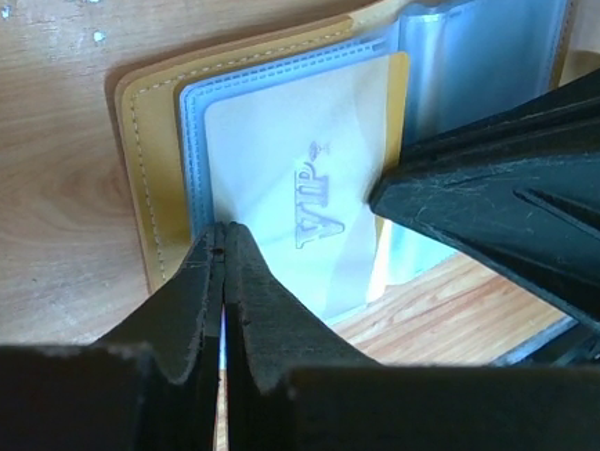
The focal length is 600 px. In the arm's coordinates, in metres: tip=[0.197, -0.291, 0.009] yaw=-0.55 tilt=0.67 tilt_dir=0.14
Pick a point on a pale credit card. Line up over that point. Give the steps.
Pale credit card: pixel (295, 158)
Where the gripper would land: (207, 220)
Offset right in the image ~ 0.021 m
Offset up in the image ~ 0.016 m
Image right, in the arm's axes = (cos(yaw), sin(yaw)) = (cos(-0.55), sin(-0.55)) = (0.853, -0.523)
Image up, in the arm's axes = (-sin(yaw), cos(yaw)) = (0.523, 0.853)
Move = offset right * image right + offset up * image up = 0.021 * (0.853, -0.523) + 0.016 * (0.523, 0.853) = (0.026, 0.003) m
Target = tip + move = (0.197, -0.291) + (0.026, 0.003) = (0.223, -0.288) m
Distance to move = sqrt(0.026**2 + 0.003**2) = 0.026 m
Lined up already (within 0.02 m)? 0.026 >= 0.02, so no
